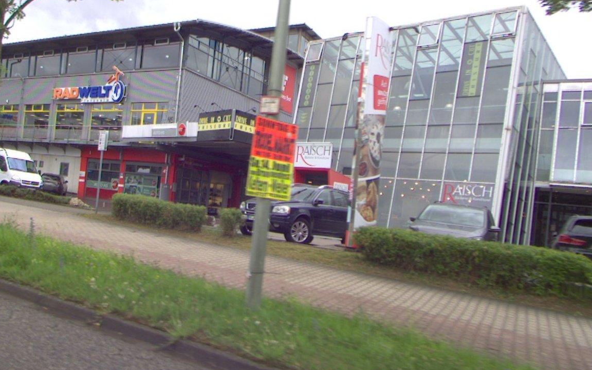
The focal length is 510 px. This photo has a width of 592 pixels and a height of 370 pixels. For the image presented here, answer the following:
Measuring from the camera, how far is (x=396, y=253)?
1099 centimetres

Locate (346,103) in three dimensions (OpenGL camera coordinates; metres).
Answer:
(2.60, 4.17, -27.82)

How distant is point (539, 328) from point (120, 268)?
5.97m

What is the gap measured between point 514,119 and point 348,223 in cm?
1349

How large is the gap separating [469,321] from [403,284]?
2370mm

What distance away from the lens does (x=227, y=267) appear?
9.28 m

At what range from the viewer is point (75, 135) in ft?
115

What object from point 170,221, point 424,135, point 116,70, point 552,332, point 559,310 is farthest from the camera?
point 116,70

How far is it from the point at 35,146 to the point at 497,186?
112 feet

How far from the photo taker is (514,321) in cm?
804

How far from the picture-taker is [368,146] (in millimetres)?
12624

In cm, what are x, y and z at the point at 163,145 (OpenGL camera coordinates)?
(-829, 240, -3085)

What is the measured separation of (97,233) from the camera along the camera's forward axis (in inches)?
445

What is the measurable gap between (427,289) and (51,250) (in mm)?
6695

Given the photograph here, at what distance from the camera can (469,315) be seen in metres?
8.05

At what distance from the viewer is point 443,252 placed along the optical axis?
1071 centimetres

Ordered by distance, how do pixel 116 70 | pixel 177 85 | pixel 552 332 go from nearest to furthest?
pixel 552 332 → pixel 177 85 → pixel 116 70

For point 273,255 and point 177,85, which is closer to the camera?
point 273,255

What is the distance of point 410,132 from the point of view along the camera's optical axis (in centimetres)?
2537

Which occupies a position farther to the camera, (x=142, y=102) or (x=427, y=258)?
(x=142, y=102)

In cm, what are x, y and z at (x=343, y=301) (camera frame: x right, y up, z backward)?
(68, -167, -771)

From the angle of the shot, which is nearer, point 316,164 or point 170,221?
point 170,221

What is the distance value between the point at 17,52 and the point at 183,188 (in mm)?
18796
